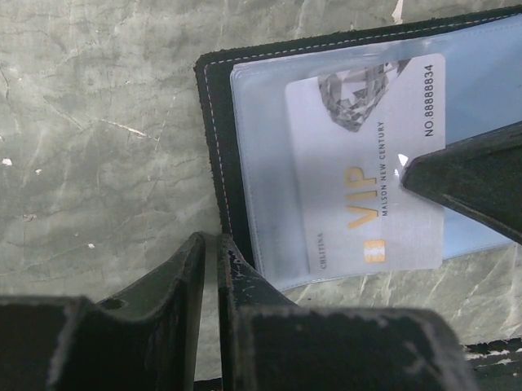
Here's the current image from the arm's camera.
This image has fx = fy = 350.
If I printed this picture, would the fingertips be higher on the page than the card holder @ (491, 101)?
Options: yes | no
no
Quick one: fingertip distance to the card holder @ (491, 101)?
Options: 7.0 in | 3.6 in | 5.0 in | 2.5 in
5.0 in
